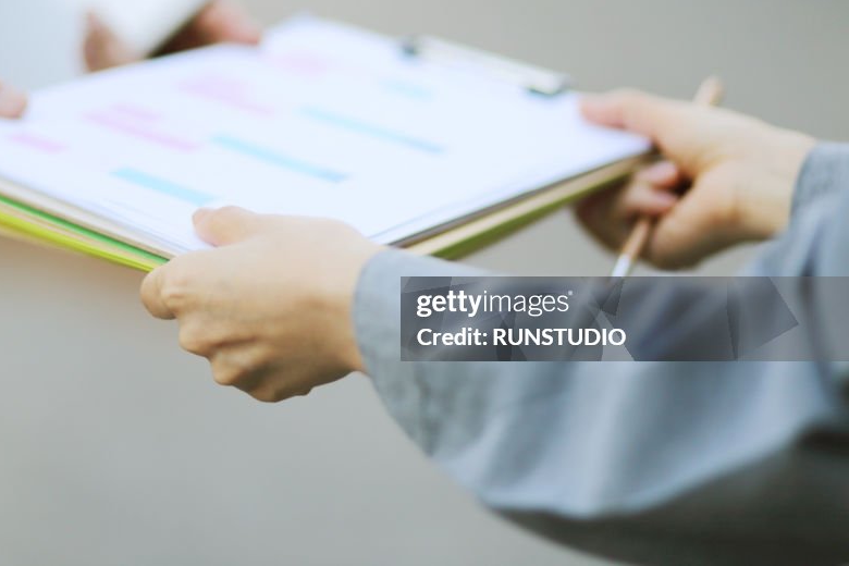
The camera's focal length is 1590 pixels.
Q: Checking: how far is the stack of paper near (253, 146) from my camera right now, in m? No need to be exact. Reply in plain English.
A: The stack of paper near (253, 146) has a depth from the camera of 0.73 m.
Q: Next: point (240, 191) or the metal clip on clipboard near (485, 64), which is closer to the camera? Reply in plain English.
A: For point (240, 191) versus the metal clip on clipboard near (485, 64), closer to the camera is point (240, 191).
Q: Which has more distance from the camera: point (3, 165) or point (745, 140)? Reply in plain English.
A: Looking at point (745, 140) and point (3, 165), the one further back is point (745, 140).
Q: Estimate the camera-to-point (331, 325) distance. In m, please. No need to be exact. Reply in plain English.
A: From the lens, point (331, 325) is about 0.61 m away.
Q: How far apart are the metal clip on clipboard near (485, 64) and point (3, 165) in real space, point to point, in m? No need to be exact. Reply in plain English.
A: The 3D distance between the metal clip on clipboard near (485, 64) and point (3, 165) comes to 0.31 m.
